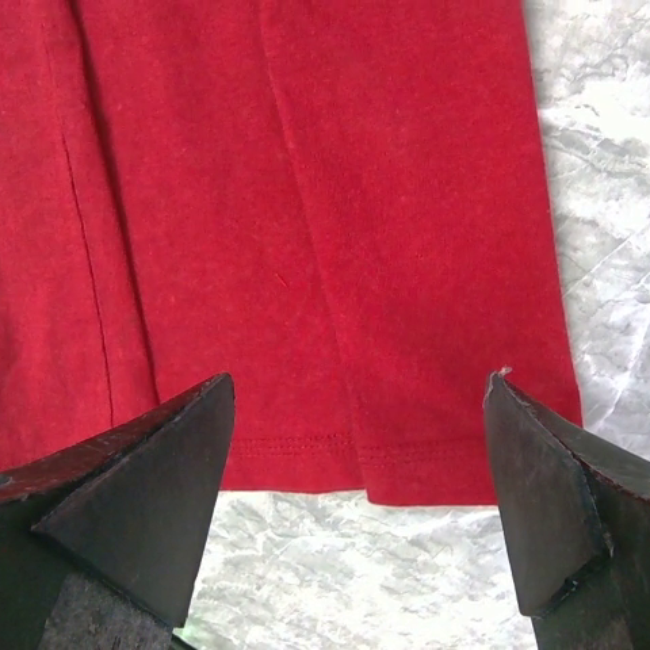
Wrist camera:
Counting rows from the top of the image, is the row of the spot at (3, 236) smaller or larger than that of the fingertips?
smaller
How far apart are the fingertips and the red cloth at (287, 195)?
8.8 centimetres
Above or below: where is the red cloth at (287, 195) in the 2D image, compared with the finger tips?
above
